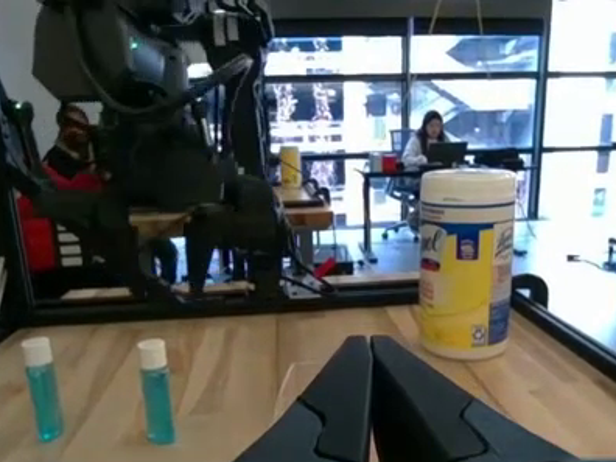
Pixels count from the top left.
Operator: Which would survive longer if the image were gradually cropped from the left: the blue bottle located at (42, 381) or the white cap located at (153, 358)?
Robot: The white cap
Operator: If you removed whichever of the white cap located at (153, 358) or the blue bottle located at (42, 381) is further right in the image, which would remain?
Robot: The blue bottle
